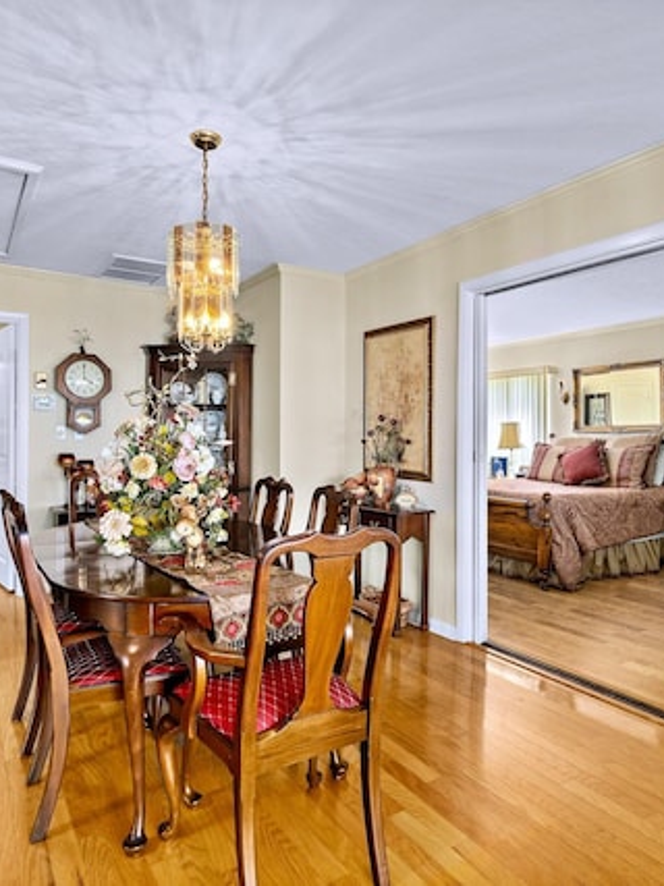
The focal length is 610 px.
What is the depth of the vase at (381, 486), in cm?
415.2
